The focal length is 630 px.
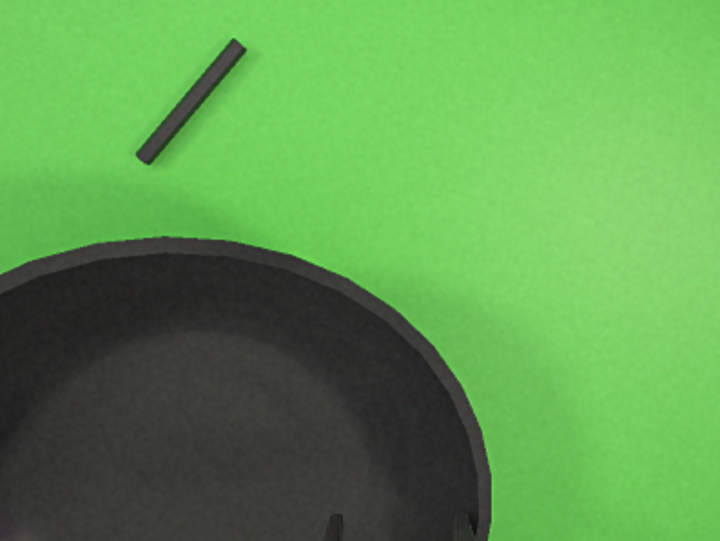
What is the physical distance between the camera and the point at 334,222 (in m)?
0.149

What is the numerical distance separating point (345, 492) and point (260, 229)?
7.1 cm

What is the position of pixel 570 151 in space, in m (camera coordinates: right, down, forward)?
(0.052, -0.029, 0.152)

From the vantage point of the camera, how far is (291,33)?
13.5 centimetres

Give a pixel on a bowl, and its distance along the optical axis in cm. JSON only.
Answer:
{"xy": [147, 476], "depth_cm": 15.7}

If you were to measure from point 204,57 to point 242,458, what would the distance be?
9.5 cm

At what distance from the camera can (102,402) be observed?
14.9cm

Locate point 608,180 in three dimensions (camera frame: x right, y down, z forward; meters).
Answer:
(0.062, -0.023, 0.156)

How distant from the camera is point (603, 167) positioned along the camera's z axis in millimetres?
155

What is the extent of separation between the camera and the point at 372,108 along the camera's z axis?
14.2cm

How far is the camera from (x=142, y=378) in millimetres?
149

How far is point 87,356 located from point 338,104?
0.259 ft

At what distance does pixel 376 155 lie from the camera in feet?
0.478

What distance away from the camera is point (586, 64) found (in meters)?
0.146
